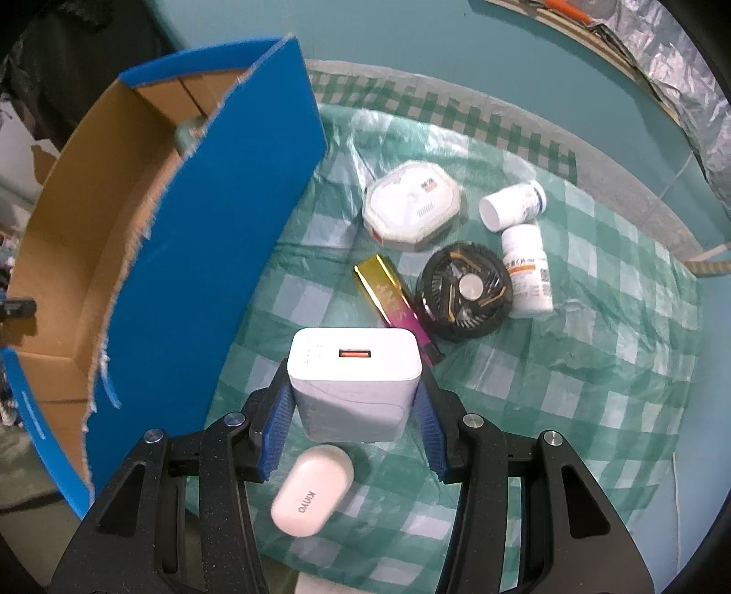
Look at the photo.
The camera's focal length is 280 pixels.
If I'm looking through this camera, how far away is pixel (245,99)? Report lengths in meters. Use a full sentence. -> Pixel (245,99) is at a depth of 0.100 meters.
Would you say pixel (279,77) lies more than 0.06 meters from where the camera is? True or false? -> True
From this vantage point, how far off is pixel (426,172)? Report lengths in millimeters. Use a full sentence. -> The z-distance from the camera to pixel (426,172) is 179 millimeters.
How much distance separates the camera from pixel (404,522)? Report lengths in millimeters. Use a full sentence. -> From the viewpoint of this photo, pixel (404,522) is 150 millimeters away.
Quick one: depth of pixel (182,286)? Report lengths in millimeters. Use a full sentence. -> Looking through the camera, pixel (182,286) is about 116 millimeters away.
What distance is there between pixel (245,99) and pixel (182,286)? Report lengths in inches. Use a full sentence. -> Pixel (245,99) and pixel (182,286) are 3.7 inches apart.
